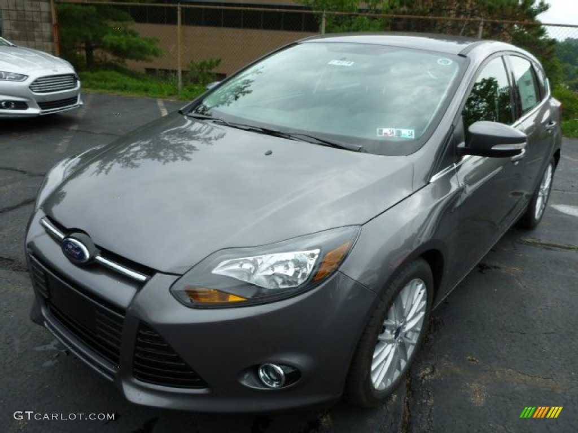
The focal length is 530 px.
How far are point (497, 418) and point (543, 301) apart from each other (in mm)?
1316

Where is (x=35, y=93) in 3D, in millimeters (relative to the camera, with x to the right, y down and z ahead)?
(-3345, -1629, 7008)

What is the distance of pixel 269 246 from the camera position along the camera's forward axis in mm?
1920

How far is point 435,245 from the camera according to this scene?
2.37 m

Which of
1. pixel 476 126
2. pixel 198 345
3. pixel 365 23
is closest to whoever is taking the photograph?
pixel 198 345

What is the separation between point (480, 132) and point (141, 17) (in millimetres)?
27224

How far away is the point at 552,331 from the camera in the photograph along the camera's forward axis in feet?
10.1

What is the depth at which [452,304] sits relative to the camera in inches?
130

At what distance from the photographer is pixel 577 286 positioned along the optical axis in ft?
11.9

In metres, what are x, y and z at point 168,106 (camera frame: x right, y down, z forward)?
(-2.31, -2.11, 10.16)

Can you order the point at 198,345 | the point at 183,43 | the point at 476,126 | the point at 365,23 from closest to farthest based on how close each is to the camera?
the point at 198,345 < the point at 476,126 < the point at 365,23 < the point at 183,43

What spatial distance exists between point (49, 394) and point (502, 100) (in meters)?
3.02

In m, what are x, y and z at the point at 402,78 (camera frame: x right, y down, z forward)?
(0.64, -0.78, 2.98)

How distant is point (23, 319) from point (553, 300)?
125 inches

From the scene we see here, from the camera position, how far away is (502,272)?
378 centimetres

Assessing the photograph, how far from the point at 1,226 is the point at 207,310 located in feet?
9.62

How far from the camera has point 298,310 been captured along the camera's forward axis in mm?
1836

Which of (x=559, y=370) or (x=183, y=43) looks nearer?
(x=559, y=370)

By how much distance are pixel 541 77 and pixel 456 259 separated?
242 centimetres

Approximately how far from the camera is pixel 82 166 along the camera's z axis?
8.71ft

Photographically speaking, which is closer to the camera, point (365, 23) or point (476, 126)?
point (476, 126)

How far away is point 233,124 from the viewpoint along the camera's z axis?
9.62ft

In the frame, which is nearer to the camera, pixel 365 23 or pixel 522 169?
pixel 522 169
